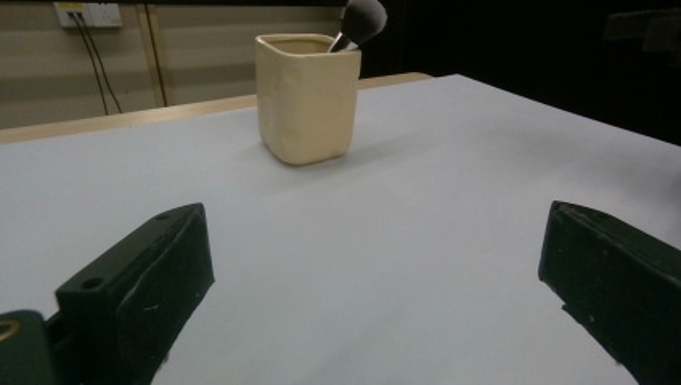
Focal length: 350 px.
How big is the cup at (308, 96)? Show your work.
Physical size ≈ 13.4 cm
Opposite edges: (308, 34), (308, 162)
Size in the image = 162 - 34 = 128 px
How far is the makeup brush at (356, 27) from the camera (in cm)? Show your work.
Physical size ≈ 2.9 cm
Opposite edges: (343, 22), (375, 34)
Size in the image = √((375 - 343)² + (34 - 22)²) = 34 px
Depth = focal length · physical size / size in the image = 350 · 2.9 / 34 = 29.9 cm
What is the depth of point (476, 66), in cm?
125.6
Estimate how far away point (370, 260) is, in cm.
25.0
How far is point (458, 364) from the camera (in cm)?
18.9
